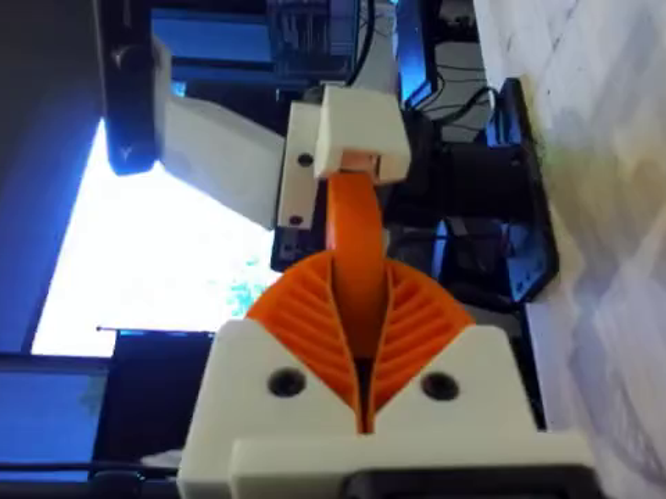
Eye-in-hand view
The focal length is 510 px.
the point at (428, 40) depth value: 37.6 inches
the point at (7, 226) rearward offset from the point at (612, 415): 83.5 inches
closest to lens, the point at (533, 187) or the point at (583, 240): the point at (583, 240)
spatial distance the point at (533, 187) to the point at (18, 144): 110.8 inches
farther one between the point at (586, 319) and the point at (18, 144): the point at (18, 144)
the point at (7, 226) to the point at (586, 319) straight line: 105.7 inches
